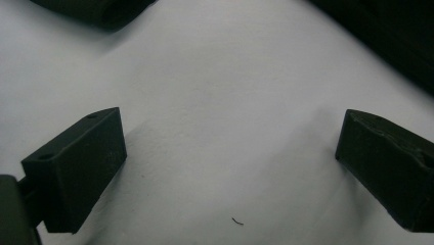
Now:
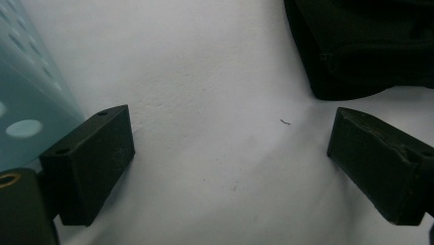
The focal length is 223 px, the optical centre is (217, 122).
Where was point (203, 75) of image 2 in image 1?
[145, 155]
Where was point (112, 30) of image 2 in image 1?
[44, 94]
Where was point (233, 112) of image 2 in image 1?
[177, 208]
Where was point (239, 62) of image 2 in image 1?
[189, 136]
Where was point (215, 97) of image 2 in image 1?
[157, 186]
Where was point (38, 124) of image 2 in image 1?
out of view
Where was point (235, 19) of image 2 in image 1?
[190, 77]
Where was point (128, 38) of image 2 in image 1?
[62, 105]
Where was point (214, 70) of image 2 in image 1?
[159, 149]
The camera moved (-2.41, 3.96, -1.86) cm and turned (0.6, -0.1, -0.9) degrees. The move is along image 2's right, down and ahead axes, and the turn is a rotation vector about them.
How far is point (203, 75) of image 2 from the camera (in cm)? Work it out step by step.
Match in image 1: (145, 155)
Lens distortion: small
Corrected for the turn = (145, 155) rotated by (-0.6, 0.1, 0.9) degrees = (145, 156)
Parallax in y = 156 - 75 = 81 px
Pixels from centre = 156 - 122 = 34 px
Depth = (focal length * move down - pixels from centre * move ahead) / parallax = (223 * 3.96 - 34 * (-1.86)) / 81 = (883.08 - (-63.24)) / 81 = 946.32 / 81 = 11.7 cm
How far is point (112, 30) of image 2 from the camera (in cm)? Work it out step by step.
Match in image 1: (44, 94)
Lens distortion: small
Corrected for the turn = (44, 94) rotated by (-0.6, 0.1, 0.9) degrees = (45, 94)
Parallax in x = 45 - 112 = -67 px
Pixels from centre = 45 - 217 = -172 px
Depth = (focal length * move right - pixels from centre * move ahead) / parallax = (223 * (-2.41) - (-172) * (-1.86)) / (-67) = (-537.43 - 319.92) / (-67) = -857.35 / (-67) = 12.8 cm
